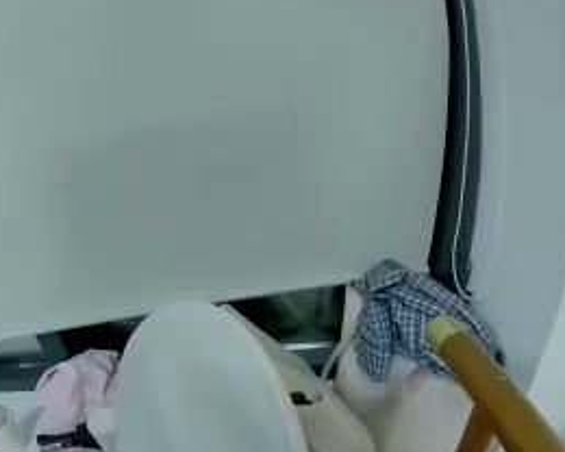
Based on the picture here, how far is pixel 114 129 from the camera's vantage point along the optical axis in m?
0.524

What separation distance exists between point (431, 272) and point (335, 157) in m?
0.316

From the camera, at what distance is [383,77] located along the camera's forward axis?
56.7 centimetres

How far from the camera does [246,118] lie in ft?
1.826

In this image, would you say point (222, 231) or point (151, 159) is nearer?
point (151, 159)

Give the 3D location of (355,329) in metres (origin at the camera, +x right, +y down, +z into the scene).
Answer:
(0.143, 0.187, 0.608)

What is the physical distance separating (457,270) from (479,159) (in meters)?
0.197

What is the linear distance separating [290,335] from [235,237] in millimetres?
359

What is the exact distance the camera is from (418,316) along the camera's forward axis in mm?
488

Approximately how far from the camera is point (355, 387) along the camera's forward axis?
57.3 centimetres

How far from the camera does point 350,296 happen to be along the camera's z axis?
2.144 ft

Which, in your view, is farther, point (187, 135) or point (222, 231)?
point (222, 231)

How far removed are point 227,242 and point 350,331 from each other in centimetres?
29.7

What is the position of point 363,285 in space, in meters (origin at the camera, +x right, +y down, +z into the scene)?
(0.153, 0.105, 0.614)

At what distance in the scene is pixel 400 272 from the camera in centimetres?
53.1

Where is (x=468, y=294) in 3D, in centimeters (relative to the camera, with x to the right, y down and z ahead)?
(35.0, 10.6, 59.3)

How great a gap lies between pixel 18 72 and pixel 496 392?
28.99 inches

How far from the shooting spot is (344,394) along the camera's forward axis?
1.976 feet

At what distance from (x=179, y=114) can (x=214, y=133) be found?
0.209 ft

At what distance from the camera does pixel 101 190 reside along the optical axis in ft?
1.792

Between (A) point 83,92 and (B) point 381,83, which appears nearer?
(A) point 83,92
